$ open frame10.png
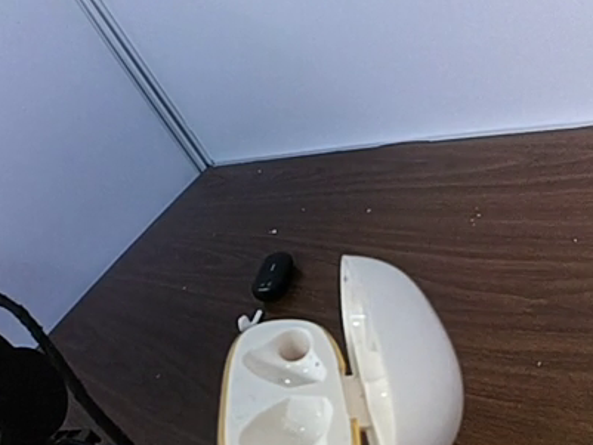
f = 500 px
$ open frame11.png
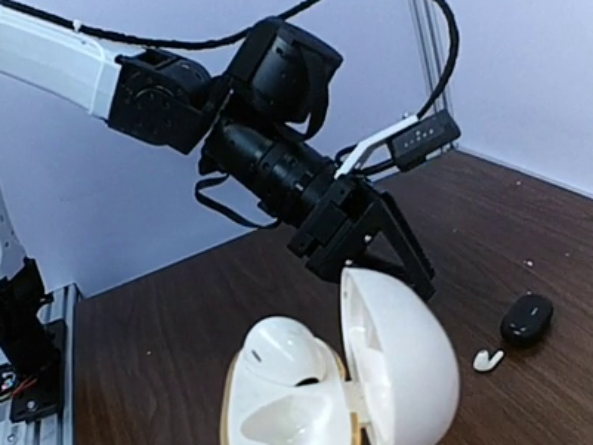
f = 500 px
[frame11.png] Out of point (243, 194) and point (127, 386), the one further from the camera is point (243, 194).
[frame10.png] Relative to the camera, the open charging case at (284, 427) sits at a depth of 3 inches.
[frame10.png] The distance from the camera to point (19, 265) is 31 inches.
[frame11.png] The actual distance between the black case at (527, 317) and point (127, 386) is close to 16 inches.
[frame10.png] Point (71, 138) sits 34 inches from the camera.
